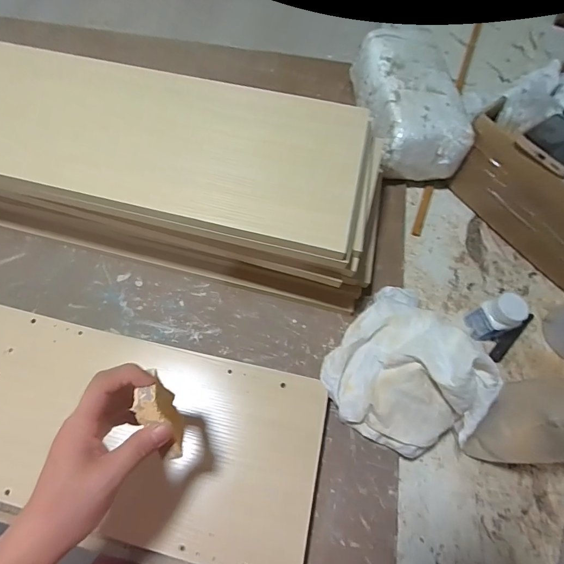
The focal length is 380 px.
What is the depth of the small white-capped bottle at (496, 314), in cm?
47.7
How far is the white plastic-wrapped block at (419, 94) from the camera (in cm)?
58.3
